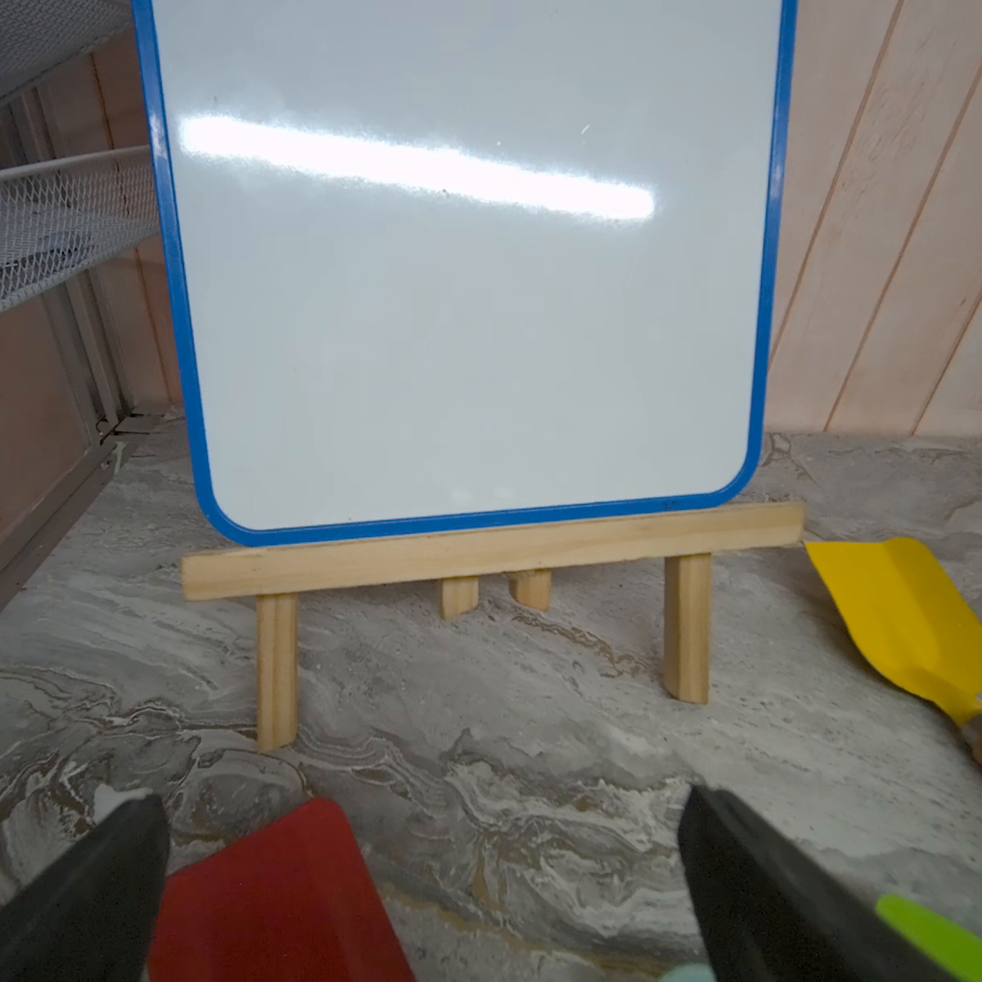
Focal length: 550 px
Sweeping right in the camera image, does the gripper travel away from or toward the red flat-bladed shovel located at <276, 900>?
away from
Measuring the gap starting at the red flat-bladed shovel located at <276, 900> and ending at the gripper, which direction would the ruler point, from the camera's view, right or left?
right
